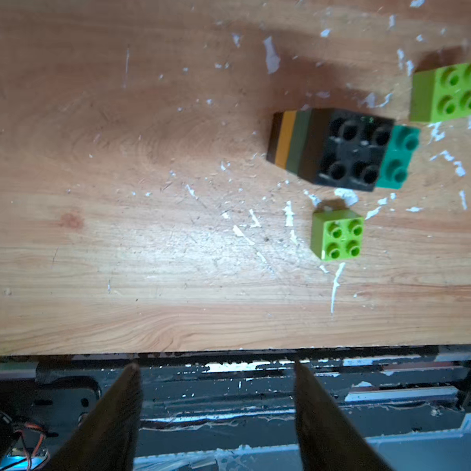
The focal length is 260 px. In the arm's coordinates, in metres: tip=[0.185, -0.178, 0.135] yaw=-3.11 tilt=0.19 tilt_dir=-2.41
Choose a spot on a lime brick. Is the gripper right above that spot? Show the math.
Lime brick: at (445, 99)
Where the gripper would land: (191, 241)
Offset right in the picture: about 0.169 m
Offset up in the picture: about 0.095 m
Picture right, in the arm's axes = (cos(yaw), sin(yaw)) = (cos(-3.11), sin(-3.11)) = (-1.000, -0.032)
Picture up, in the arm's axes = (-sin(yaw), cos(yaw)) = (0.032, -1.000)
Move = offset right * picture right + offset up * picture up = 0.169 * (-1.000, -0.032) + 0.095 * (0.032, -1.000) = (-0.166, -0.100) m
New position = tip + move = (0.185, -0.178) + (-0.166, -0.100) = (0.019, -0.278) m
Distance to move = sqrt((-0.166)^2 + (-0.100)^2) = 0.194 m
Lined up (within 0.02 m)? 0.194 >= 0.02, so no
